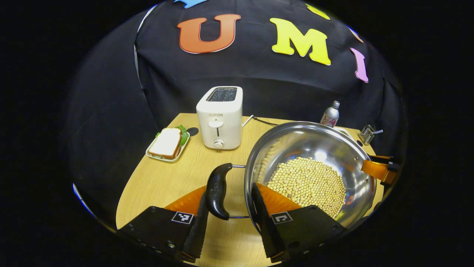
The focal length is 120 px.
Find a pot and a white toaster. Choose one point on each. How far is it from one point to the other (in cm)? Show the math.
Pot: at (309, 174), depth ≈ 20.9 cm
White toaster: at (219, 116), depth ≈ 28.0 cm
Difference in the image plane ≈ 24.7 cm
Depth difference = 28.0 − 20.9 = 7.1 cm
Total distance = √(difference in the image plane² + depth difference²) = √(24.7² + 7.1²) = 25.7 cm
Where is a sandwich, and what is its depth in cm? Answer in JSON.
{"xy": [167, 144], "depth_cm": 32.1}
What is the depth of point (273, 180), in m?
0.21
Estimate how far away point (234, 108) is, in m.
0.28
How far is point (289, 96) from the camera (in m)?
0.55
